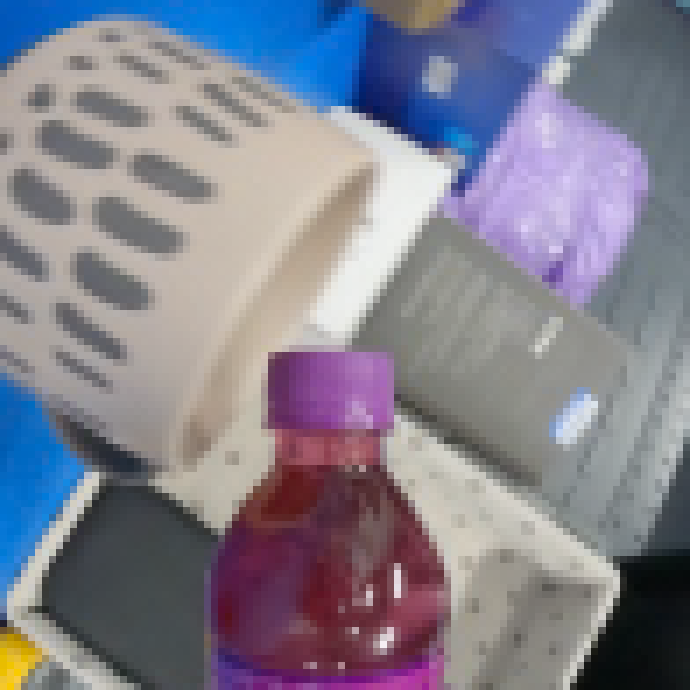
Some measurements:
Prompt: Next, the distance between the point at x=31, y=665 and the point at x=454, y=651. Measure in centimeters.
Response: 30.0 cm

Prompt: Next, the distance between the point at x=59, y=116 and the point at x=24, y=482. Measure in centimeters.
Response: 22.6 cm

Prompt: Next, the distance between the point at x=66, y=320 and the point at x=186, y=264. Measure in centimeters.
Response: 2.8 cm

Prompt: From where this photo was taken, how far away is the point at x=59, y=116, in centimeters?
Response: 10.5 cm

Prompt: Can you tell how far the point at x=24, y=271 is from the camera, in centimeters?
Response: 10.8 cm

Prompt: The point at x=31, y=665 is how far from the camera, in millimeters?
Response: 296 mm

